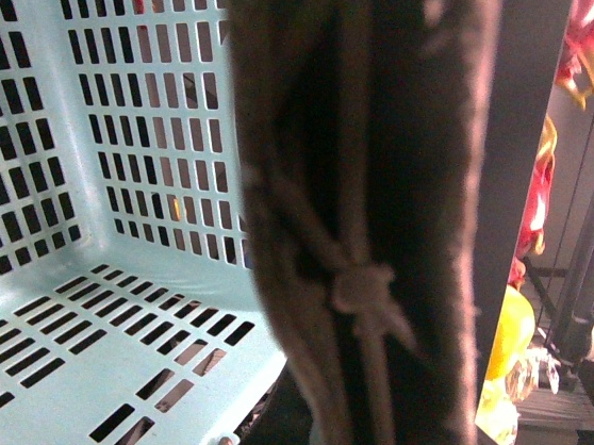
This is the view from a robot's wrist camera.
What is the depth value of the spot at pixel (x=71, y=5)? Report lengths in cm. 27.1
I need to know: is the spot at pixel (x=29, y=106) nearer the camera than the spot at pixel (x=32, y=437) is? No.
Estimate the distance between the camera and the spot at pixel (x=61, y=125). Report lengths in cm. 30.1
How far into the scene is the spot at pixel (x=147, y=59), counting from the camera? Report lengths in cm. 26.8
